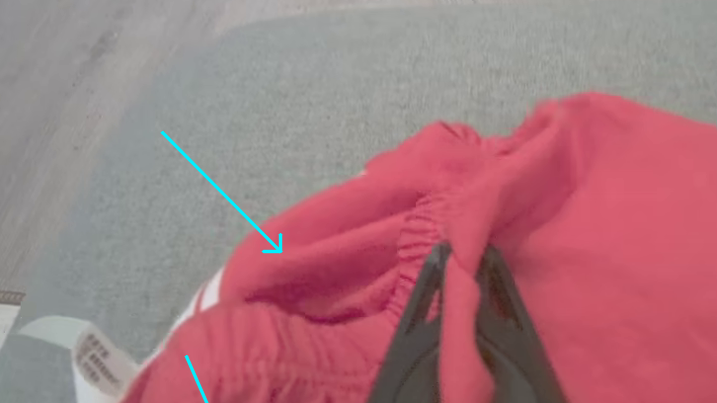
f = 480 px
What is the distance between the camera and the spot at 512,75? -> 20.6 cm from the camera.
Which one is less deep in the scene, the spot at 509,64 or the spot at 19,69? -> The spot at 509,64, by the look of it.
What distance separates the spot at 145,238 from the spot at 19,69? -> Around 92.3 cm.
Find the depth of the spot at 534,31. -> 22.1 cm, roughly.
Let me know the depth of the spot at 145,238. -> Maybe 21.8 cm.
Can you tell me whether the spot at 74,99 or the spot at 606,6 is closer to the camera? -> The spot at 606,6 is in front.
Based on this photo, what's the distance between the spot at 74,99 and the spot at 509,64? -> Best guess: 85.6 cm.
